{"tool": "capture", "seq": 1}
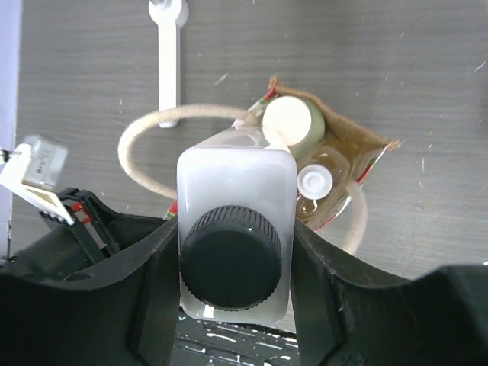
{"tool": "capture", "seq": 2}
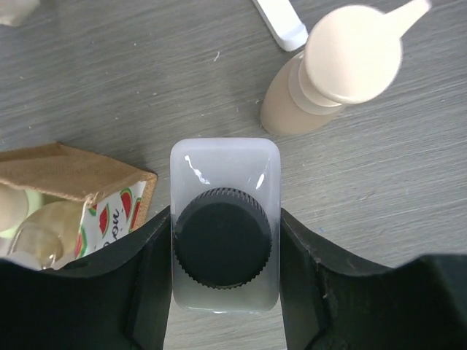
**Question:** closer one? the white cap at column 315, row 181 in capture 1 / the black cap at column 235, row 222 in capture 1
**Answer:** The black cap, by the look of it.

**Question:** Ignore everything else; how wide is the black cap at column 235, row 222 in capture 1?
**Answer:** Looks like 34 millimetres.

